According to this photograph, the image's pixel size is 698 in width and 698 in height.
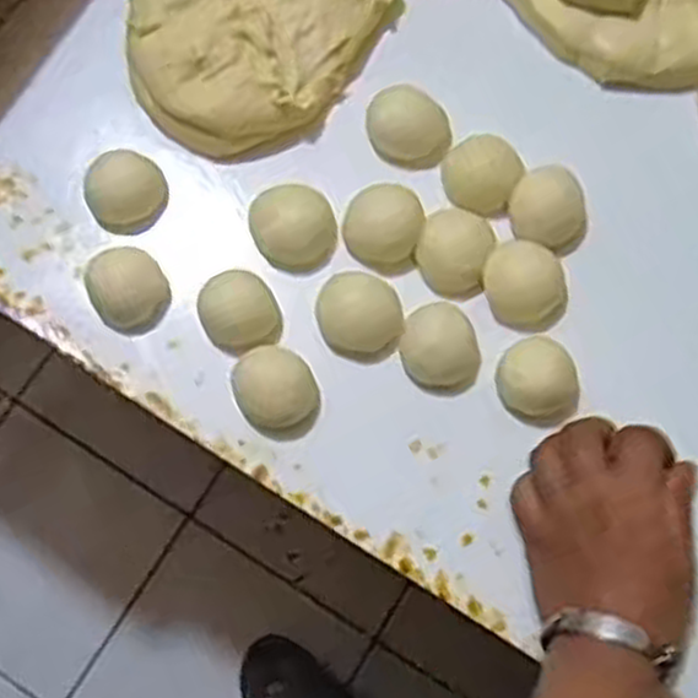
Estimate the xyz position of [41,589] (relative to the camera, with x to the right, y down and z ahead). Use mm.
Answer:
(-425, 332, 1358)

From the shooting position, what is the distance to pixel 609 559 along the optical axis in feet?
1.699

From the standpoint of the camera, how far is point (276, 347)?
1.914 ft

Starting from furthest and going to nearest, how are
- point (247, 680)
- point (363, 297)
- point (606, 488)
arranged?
point (247, 680)
point (363, 297)
point (606, 488)

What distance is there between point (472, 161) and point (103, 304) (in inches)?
9.68

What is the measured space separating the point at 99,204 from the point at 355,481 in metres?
0.230

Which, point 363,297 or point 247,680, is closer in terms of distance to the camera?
point 363,297

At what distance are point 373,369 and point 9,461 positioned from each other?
979 millimetres

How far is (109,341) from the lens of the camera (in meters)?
0.597

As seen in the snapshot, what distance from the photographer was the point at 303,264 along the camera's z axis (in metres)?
0.612

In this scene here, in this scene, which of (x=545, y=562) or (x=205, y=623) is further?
(x=205, y=623)

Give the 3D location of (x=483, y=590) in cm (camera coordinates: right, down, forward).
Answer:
(7.7, 13.8, 55.8)

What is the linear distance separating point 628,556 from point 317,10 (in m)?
0.382

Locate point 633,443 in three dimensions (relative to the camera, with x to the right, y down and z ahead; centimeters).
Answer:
(15.8, 5.2, 54.0)

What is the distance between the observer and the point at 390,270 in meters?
0.599

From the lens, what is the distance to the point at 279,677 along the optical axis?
1315 mm

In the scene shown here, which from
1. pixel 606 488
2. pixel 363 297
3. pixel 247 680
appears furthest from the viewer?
pixel 247 680

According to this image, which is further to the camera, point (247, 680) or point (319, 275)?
point (247, 680)

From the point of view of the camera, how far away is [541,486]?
0.543 metres

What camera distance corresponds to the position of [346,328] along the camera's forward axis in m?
0.583

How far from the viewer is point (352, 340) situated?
0.585m

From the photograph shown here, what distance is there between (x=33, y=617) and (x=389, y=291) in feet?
3.197

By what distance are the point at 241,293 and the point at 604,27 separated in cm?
29.5
